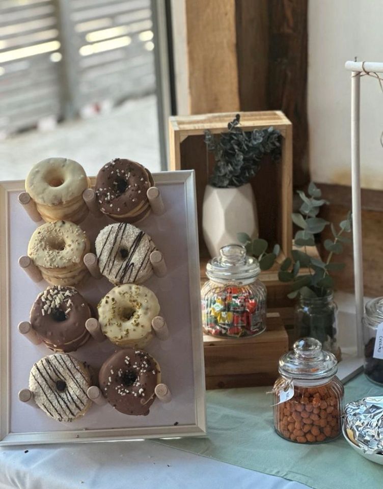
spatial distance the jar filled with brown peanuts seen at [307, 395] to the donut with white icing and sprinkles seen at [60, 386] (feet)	1
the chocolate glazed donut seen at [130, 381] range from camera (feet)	5
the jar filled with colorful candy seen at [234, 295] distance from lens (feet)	5
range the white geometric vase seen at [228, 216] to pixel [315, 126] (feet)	1
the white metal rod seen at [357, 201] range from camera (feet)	5
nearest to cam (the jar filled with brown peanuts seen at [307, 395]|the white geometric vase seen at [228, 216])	jar filled with brown peanuts
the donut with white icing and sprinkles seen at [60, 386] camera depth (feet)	5
